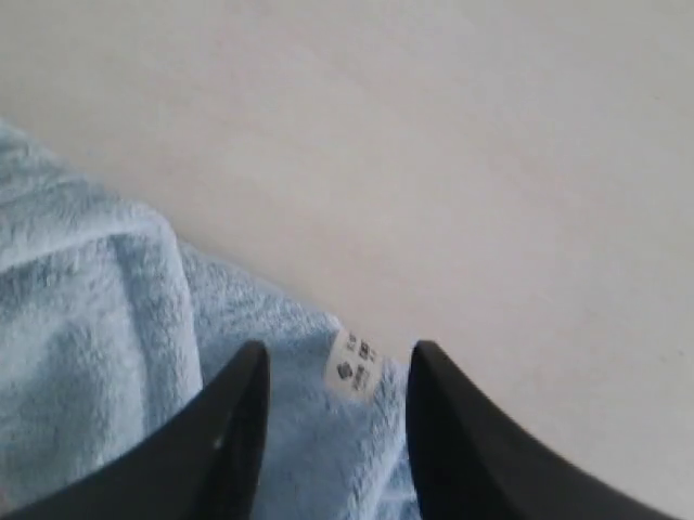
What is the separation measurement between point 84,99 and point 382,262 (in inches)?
5.79

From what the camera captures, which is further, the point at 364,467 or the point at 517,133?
the point at 517,133

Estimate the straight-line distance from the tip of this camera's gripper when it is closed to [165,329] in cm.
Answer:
10.3

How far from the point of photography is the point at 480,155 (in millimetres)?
265

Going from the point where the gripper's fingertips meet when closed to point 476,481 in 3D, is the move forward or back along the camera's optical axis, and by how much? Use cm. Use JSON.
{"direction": "back", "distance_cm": 5.0}

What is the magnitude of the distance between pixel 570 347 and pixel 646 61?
0.164 meters

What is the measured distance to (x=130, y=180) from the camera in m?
0.228

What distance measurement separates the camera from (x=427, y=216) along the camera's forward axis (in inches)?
10.03

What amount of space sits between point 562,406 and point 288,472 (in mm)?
136

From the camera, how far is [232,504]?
0.264 feet

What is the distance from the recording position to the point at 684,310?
278 millimetres

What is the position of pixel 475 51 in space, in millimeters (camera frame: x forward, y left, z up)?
(272, -66, 95)

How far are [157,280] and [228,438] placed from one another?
0.135 m

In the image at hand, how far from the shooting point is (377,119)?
0.840 feet

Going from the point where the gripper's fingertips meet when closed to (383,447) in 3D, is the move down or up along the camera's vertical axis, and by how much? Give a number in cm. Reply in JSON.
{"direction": "down", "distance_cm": 4.9}

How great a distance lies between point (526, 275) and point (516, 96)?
0.299 feet

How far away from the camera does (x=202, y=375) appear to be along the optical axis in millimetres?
209

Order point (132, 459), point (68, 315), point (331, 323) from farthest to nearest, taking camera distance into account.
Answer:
point (331, 323)
point (68, 315)
point (132, 459)

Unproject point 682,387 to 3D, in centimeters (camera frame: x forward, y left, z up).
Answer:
(27.1, -16.9, -7.5)

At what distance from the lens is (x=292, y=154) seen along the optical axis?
24.5 cm

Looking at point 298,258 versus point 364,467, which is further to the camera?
point 298,258

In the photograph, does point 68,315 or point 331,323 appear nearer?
point 68,315

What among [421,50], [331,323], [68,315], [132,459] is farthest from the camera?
[421,50]

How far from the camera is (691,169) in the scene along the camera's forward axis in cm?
29.2

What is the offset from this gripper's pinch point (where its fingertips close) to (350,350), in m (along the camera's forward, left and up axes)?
(0.102, -0.003, -0.015)

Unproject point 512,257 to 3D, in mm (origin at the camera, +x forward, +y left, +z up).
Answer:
(261, -81, -9)

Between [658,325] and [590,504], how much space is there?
0.249 meters
